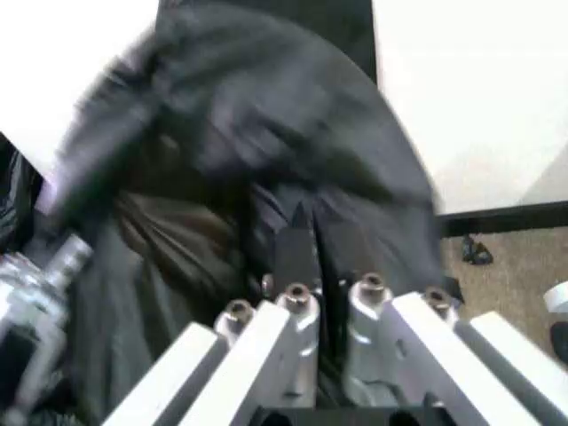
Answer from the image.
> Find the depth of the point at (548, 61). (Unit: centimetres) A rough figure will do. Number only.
37
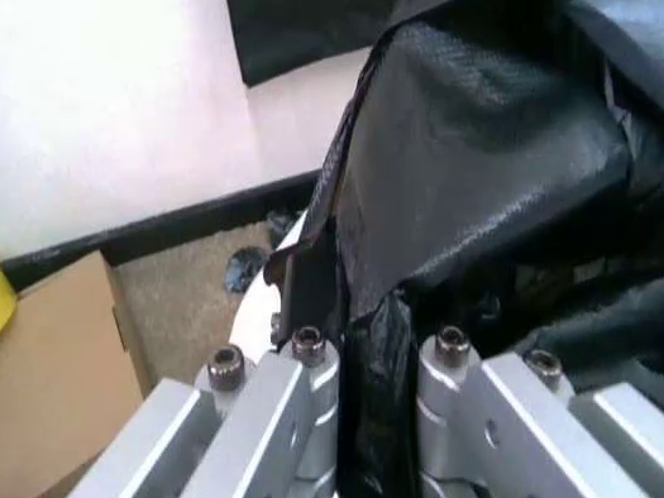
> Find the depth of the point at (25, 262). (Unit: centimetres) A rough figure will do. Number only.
50
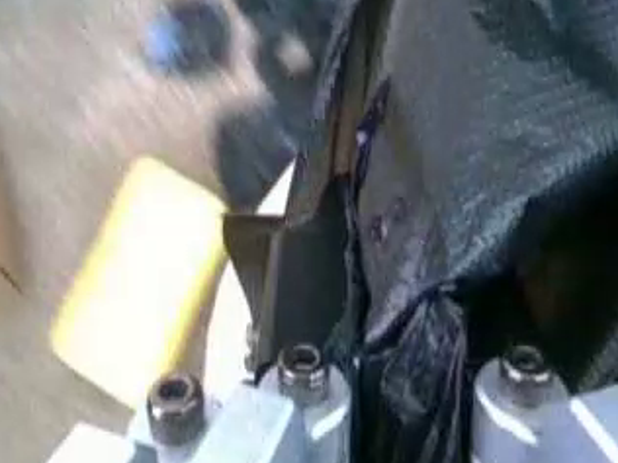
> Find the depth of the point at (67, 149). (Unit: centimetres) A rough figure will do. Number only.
46
